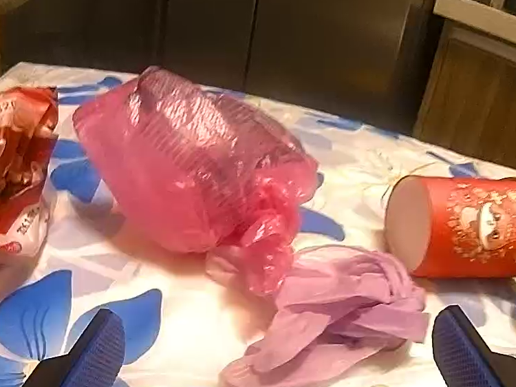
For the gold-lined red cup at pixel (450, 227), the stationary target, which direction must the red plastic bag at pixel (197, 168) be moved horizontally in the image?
right

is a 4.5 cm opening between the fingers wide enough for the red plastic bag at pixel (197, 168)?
no

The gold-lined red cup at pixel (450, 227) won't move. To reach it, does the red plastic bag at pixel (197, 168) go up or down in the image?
down

